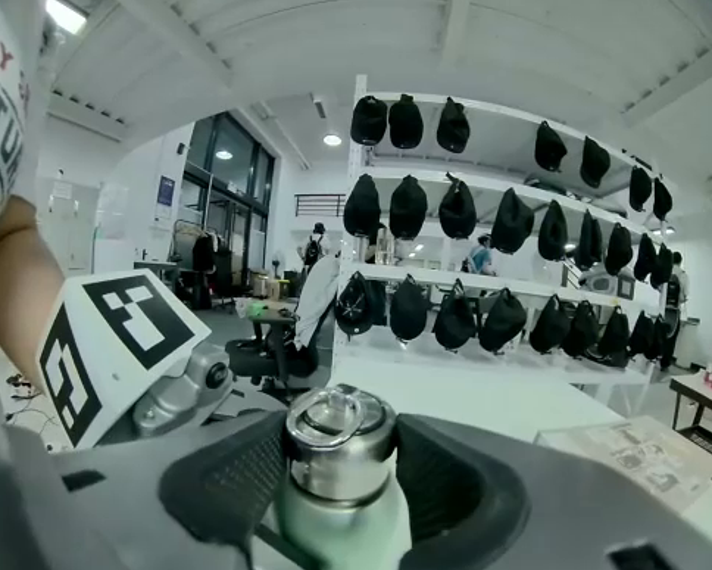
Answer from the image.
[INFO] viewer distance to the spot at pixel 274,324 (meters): 1.12
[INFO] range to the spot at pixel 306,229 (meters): 6.84
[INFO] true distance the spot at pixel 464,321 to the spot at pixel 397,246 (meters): 0.43
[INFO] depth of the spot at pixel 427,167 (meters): 1.44
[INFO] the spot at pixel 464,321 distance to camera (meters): 0.81
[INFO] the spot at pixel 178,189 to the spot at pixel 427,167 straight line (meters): 3.84
